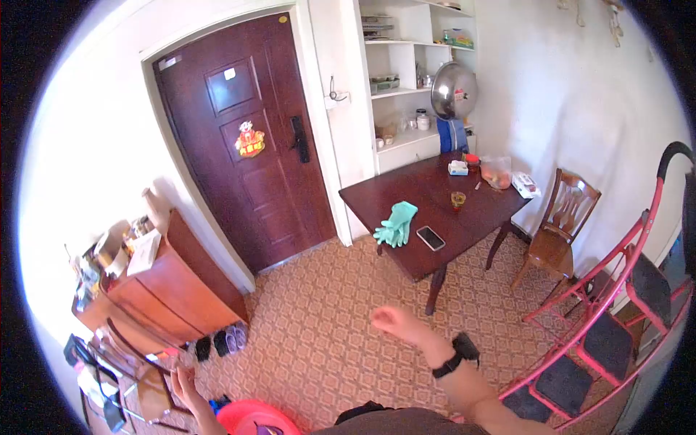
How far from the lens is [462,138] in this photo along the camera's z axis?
6.669ft

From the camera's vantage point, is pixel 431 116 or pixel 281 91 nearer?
pixel 281 91

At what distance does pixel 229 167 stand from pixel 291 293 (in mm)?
1186

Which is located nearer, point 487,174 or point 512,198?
point 512,198

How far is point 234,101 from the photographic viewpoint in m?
1.16

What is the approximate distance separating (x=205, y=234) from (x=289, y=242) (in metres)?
0.87

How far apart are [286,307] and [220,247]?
75.7cm

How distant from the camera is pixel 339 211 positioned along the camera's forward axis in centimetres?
203.1

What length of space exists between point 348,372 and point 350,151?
1.60 metres

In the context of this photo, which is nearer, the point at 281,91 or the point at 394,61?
the point at 281,91

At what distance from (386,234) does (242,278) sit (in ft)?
4.94

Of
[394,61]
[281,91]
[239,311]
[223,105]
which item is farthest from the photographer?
[239,311]

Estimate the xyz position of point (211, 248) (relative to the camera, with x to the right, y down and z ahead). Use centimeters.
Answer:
(-115.9, 20.3, 144.6)

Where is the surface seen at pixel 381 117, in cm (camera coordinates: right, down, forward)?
(19.1, -98.7, 193.9)

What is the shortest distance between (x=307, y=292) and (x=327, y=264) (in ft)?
1.13

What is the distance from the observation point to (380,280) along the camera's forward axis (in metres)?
1.95

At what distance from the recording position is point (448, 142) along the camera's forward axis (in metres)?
1.92

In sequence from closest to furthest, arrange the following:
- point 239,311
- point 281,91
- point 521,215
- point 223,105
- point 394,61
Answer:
point 223,105 < point 281,91 < point 394,61 < point 239,311 < point 521,215

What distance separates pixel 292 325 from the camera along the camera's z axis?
162.9 centimetres

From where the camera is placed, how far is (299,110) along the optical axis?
143.0cm

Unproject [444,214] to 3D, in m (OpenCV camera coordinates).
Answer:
(0.492, -0.049, 1.243)

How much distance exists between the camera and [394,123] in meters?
1.86

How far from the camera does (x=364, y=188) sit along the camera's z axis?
1.53 meters
